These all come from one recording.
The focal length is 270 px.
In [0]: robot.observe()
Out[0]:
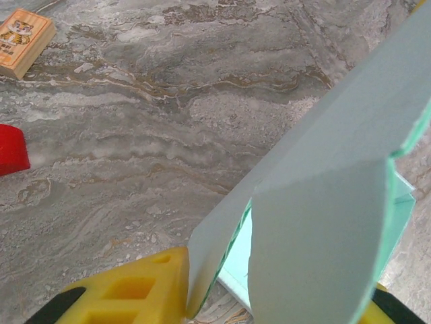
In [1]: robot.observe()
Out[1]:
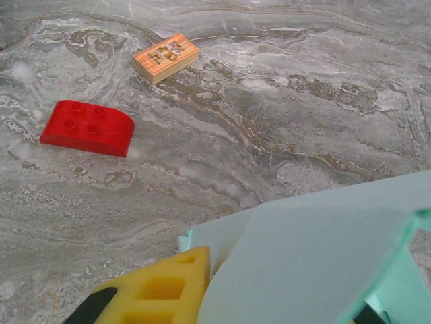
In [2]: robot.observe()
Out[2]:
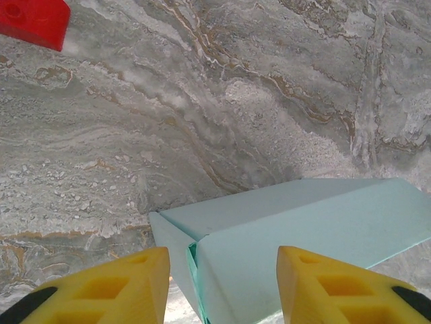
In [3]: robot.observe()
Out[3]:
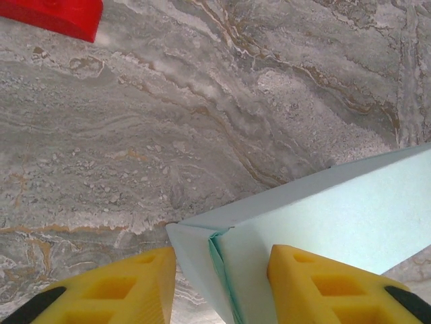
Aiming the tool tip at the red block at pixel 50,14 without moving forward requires 4.3 in to the left and 3.3 in up.
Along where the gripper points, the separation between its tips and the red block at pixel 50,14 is 4.6 in.
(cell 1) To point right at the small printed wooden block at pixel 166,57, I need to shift 2.1 in to the left and 2.1 in up.
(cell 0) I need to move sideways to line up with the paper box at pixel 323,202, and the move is 0.8 in to the right.
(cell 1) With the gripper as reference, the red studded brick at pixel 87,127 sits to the left.
